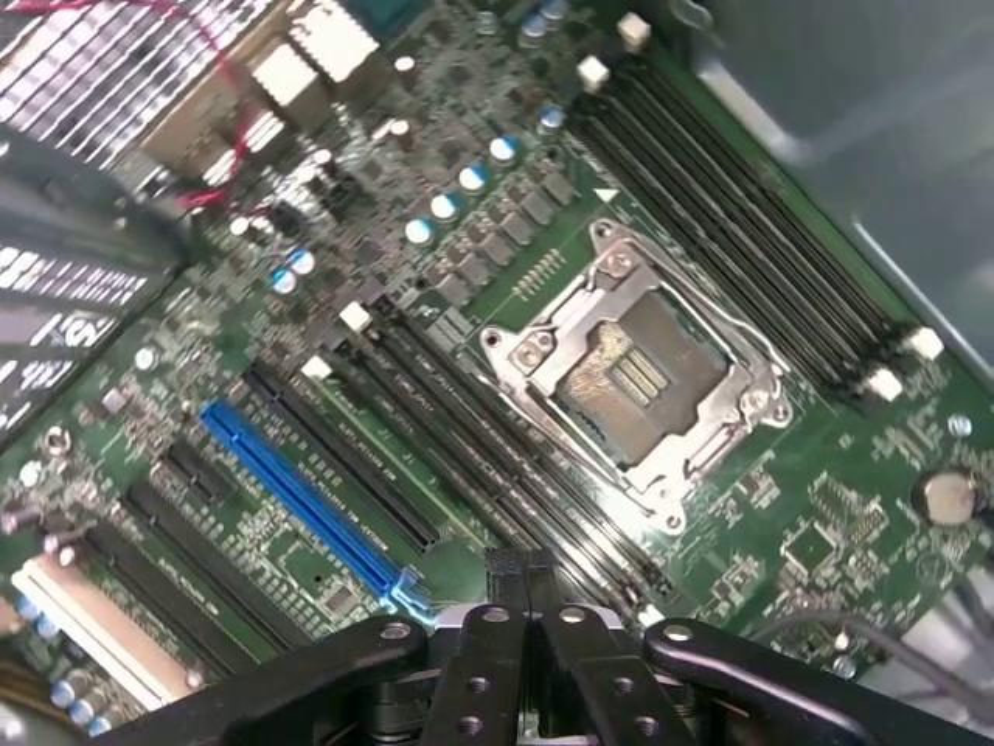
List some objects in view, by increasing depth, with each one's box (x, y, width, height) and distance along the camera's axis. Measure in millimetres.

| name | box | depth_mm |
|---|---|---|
| black expansion slot | [163, 440, 70, 64] | 211 |
| blue expansion slot | [200, 401, 232, 222] | 211 |
| blue silver capacitor | [287, 247, 30, 30] | 211 |
| blue silver capacitor | [519, 12, 31, 36] | 212 |
| blue silver capacitor | [270, 267, 28, 28] | 212 |
| blue silver capacitor | [539, 104, 26, 30] | 212 |
| green computer motherboard | [0, 0, 994, 681] | 212 |
| black ram slot | [85, 524, 171, 152] | 213 |
| blue silver capacitor | [14, 595, 28, 27] | 214 |
| blue silver capacitor | [34, 614, 27, 26] | 214 |
| black expansion slot | [242, 361, 198, 192] | 215 |
| black ram slot | [124, 482, 188, 171] | 216 |
| black ram slot | [334, 343, 297, 266] | 219 |
| black ram slot | [376, 331, 253, 256] | 220 |
| silver cpu socket | [480, 219, 312, 314] | 222 |
| black expansion slot | [570, 42, 331, 356] | 224 |
| black expansion slot | [335, 342, 302, 267] | 225 |

